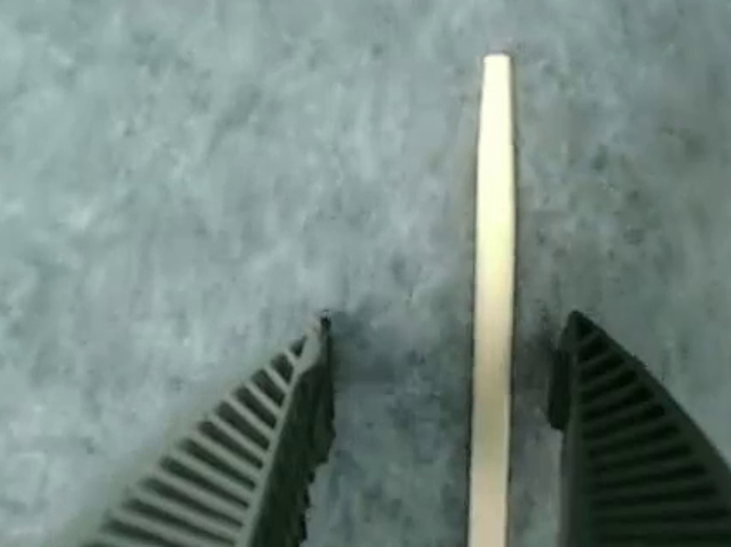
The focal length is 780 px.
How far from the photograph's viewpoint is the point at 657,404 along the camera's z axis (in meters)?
0.102

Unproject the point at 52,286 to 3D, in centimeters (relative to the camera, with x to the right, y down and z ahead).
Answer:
(-4.4, 0.2, 11.4)

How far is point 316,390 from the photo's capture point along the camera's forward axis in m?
0.112

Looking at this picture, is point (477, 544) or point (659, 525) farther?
point (477, 544)

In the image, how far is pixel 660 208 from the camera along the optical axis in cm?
12.3

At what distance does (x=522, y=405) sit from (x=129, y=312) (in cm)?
6.2

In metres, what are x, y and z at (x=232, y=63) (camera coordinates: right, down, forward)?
(-0.019, -0.030, 0.113)

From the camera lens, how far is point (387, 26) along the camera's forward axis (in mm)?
115

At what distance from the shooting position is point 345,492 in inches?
4.82

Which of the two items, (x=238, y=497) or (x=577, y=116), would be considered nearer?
(x=238, y=497)

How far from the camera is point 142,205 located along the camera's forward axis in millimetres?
114

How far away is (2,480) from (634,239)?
101 millimetres

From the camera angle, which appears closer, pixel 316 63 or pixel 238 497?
pixel 238 497

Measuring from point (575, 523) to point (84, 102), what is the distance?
0.085 metres

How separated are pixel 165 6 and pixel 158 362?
0.167ft

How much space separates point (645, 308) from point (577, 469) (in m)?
0.040

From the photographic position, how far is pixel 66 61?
0.365 ft

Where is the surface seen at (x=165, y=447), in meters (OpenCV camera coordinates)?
(-0.024, 0.021, 0.098)

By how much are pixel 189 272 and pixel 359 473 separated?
4.0 centimetres

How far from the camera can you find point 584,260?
0.401 feet

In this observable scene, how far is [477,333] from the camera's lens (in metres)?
0.120
